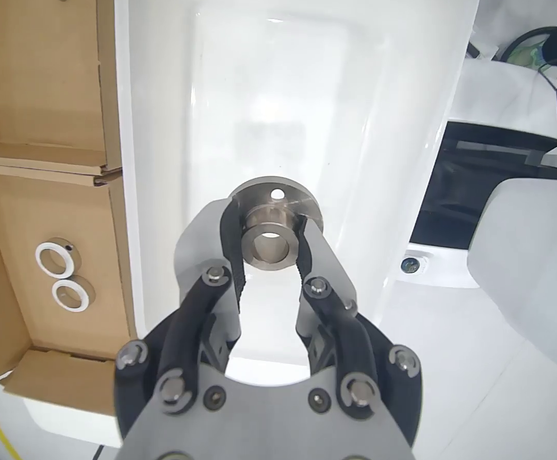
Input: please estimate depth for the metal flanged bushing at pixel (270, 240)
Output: ~0.130 m
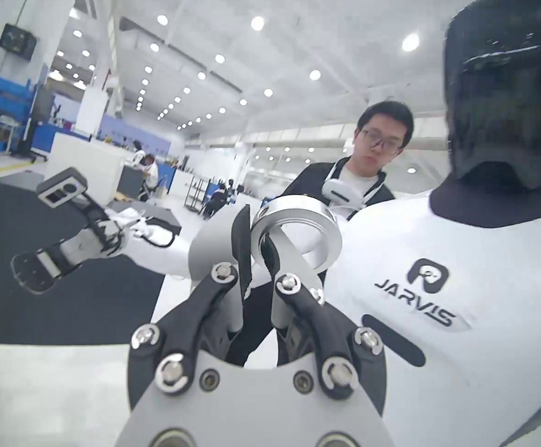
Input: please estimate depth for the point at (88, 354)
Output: ~0.470 m
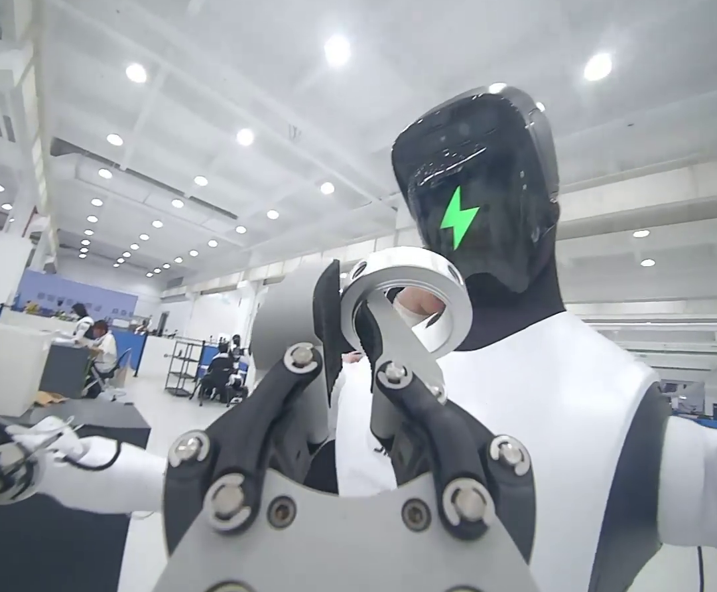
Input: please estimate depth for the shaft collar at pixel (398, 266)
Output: ~0.114 m
